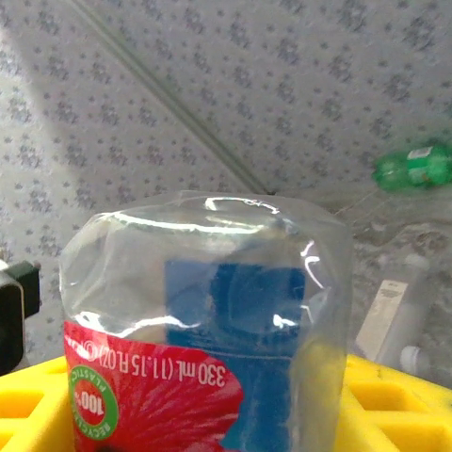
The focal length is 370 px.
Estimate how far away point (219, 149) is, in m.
0.89
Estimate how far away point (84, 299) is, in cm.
6.9
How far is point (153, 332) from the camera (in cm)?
6.2
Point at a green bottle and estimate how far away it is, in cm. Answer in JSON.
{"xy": [423, 167], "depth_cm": 55.8}
